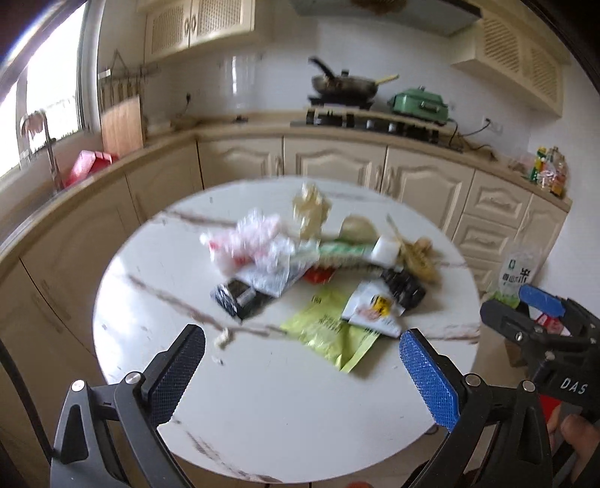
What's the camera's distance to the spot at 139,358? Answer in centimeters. Around 18.0 centimeters
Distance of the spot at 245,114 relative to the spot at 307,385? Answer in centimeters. Around 152.8 centimeters
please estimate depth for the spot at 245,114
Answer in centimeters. Around 122.8 centimeters
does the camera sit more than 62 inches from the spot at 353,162 No
